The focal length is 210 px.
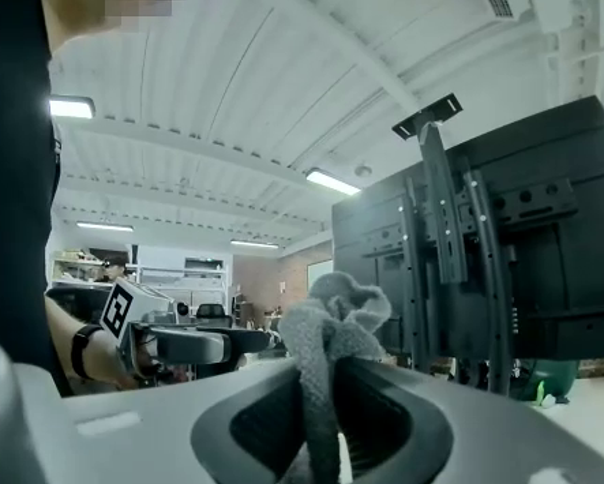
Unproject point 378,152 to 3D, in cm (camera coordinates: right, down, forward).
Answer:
(92.3, -113.5, 234.5)

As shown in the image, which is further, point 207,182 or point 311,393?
point 207,182

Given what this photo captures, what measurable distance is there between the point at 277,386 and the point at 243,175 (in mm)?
3160

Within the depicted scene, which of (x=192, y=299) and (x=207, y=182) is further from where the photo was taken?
(x=192, y=299)

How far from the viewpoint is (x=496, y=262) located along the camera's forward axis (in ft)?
1.09

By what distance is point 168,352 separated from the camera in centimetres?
15.7

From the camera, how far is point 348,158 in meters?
2.55

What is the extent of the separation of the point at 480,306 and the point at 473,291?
0.149 feet

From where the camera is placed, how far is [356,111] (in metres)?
1.79

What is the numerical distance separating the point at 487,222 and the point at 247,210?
402.9 centimetres

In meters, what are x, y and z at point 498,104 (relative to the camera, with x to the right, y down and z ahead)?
(1.831, -1.389, 1.256)

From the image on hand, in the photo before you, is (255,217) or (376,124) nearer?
(376,124)

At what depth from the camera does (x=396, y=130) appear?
0.70 meters

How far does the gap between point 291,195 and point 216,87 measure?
214.5cm

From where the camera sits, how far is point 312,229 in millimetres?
4711

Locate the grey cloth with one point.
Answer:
[329,312]

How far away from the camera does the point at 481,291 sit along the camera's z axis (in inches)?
16.42

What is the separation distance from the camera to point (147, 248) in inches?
168.95
